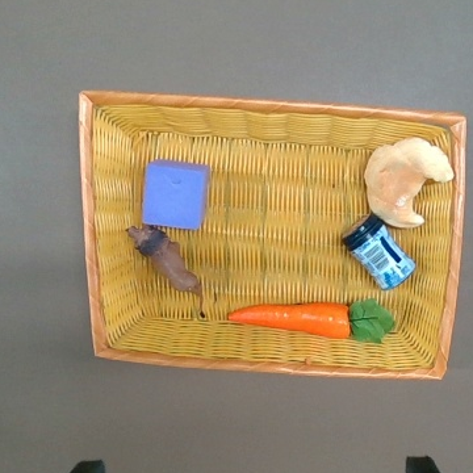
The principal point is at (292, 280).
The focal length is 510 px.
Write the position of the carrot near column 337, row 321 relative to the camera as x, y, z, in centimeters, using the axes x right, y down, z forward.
[5.1, 4.6, 58.1]
